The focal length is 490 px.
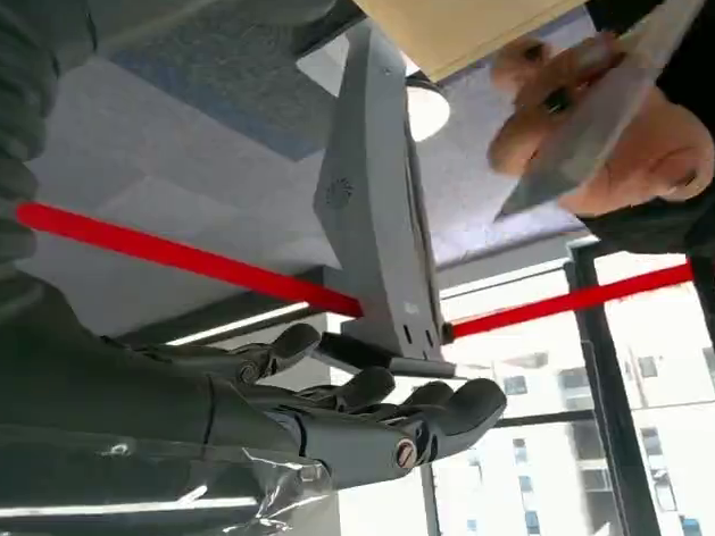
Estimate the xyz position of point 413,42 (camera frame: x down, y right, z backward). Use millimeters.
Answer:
(-246, 61, -534)

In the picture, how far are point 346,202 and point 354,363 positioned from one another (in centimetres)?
45.6

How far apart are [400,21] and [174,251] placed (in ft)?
1.889

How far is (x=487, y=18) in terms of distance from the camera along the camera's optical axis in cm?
51.2

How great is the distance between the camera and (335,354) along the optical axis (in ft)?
3.769

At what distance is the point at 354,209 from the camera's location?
129.9 cm

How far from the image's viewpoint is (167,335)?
14.515 feet

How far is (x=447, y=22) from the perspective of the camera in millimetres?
511

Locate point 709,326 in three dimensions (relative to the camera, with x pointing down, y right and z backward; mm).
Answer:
(322, 1939, -2636)

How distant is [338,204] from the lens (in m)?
1.340

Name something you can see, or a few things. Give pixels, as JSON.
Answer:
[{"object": "thin grey card", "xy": [595, 103]}]

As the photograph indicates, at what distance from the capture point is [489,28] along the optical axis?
1.723ft

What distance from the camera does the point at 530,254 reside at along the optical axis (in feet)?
10.761
